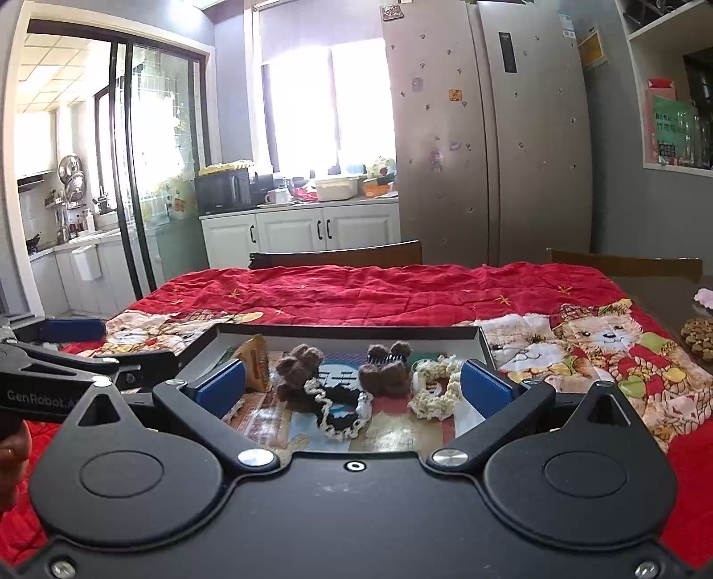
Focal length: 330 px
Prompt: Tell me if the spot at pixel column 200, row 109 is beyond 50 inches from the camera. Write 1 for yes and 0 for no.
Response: 1

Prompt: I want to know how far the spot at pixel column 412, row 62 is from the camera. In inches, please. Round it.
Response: 47 inches

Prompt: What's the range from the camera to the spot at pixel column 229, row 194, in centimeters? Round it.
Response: 201 centimeters

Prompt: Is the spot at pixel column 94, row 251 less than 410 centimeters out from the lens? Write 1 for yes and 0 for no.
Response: 1

